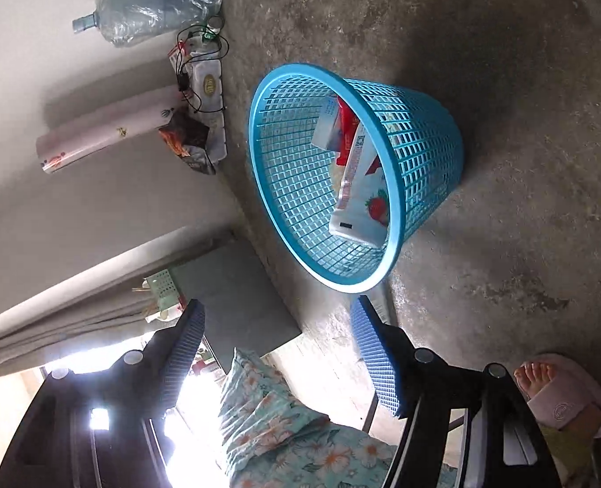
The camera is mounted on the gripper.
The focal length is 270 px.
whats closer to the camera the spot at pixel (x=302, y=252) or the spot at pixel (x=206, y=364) The spot at pixel (x=302, y=252).
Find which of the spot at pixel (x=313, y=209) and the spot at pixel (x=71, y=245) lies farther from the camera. The spot at pixel (x=71, y=245).
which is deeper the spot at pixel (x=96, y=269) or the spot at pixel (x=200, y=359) The spot at pixel (x=200, y=359).
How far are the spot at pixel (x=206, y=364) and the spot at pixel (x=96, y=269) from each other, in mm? 711 millimetres.
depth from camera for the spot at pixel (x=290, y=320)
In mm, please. 1231 millimetres.
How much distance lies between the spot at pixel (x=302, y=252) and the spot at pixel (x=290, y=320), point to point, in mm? 920 millimetres.
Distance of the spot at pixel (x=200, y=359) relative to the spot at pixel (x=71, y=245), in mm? 865 millimetres.
